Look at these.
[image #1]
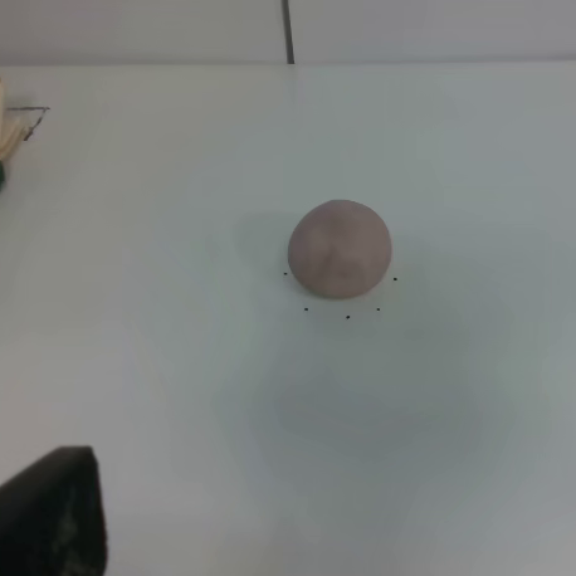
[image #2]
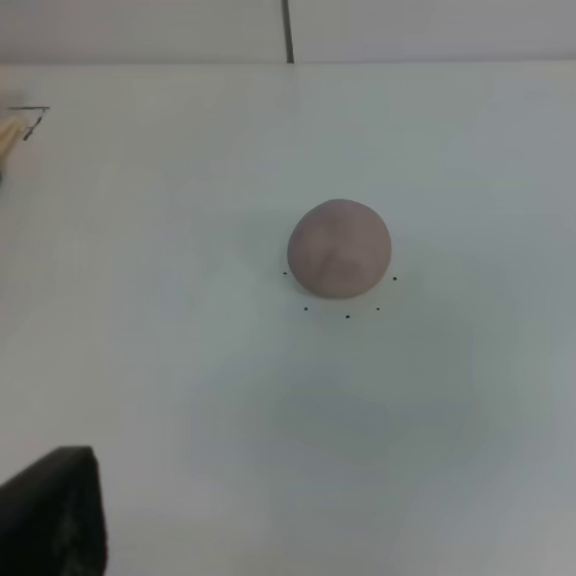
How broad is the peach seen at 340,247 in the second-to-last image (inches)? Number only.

2.6

